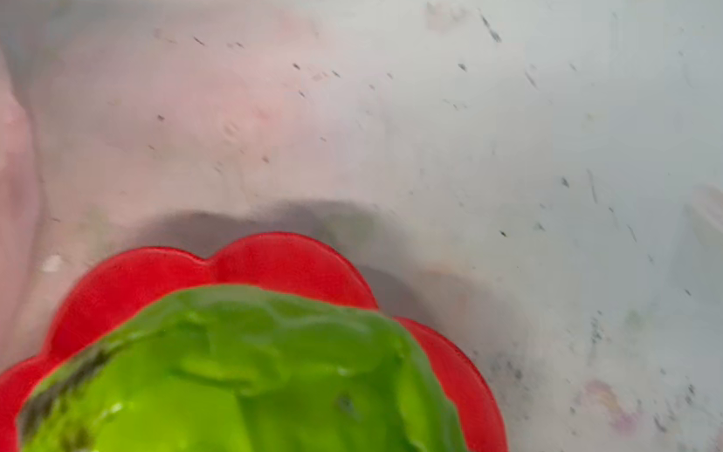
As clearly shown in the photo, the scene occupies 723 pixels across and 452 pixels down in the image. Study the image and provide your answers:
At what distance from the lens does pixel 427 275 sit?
35.0cm

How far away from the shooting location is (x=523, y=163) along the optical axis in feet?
1.238

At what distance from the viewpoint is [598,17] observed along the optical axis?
0.416m

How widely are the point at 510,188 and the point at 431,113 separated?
63 mm

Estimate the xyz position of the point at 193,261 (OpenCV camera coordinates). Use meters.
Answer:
(-0.085, 0.016, 0.288)

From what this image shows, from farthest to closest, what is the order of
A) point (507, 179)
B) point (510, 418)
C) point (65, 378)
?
point (507, 179) → point (510, 418) → point (65, 378)

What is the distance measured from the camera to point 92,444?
0.072 m

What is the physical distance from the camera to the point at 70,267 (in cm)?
33.0

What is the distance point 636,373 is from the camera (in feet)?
1.137

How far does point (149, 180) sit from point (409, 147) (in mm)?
163

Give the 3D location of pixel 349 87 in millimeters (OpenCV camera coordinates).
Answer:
(-9, -86, 383)

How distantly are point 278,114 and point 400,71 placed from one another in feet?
0.280

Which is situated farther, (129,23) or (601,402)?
(129,23)

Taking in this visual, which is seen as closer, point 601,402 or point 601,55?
point 601,402

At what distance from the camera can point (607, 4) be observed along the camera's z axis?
16.50 inches

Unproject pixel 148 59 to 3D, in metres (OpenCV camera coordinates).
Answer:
(-0.146, -0.106, 0.376)

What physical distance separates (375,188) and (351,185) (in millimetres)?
15

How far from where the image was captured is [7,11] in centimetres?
37.8

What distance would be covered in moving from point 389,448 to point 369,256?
26.9cm

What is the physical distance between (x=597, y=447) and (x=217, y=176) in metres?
0.241

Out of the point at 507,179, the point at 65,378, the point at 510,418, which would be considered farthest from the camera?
the point at 507,179

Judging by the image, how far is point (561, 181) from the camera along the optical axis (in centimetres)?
37.6

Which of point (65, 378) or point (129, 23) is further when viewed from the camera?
point (129, 23)
